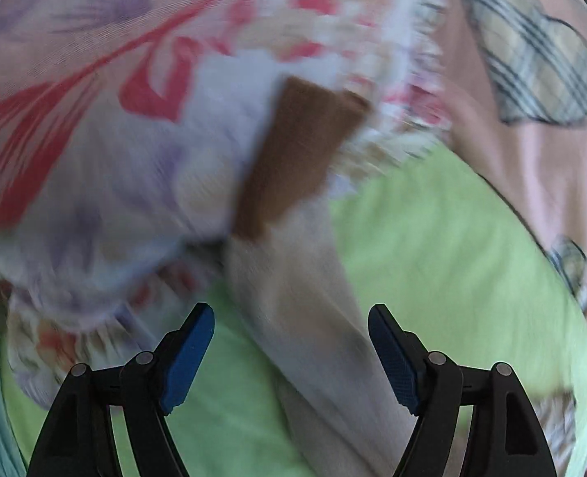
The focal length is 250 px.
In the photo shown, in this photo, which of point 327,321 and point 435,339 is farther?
point 435,339

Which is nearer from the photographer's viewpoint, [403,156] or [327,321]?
[327,321]

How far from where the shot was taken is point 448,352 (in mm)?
151

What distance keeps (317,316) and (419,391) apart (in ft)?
0.215

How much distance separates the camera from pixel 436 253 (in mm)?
185

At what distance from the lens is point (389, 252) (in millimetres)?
178

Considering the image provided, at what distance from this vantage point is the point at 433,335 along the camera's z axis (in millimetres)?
155

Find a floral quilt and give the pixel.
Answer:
(91, 107)

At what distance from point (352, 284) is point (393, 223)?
2.53 inches

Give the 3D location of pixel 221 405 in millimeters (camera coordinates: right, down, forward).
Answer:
(-38, 88, 108)

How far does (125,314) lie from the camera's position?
0.101 metres

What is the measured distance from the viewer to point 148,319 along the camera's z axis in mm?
107

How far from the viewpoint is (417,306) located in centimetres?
16.3

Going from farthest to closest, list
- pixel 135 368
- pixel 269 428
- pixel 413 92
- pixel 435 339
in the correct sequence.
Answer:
pixel 413 92 > pixel 435 339 > pixel 269 428 > pixel 135 368

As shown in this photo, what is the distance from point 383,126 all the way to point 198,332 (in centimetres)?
20.2

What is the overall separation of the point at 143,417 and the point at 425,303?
7.15 inches

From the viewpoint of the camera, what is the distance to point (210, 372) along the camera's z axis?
115 millimetres

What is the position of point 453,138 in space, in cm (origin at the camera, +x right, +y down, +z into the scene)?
(18.7, -11.7, 23.7)
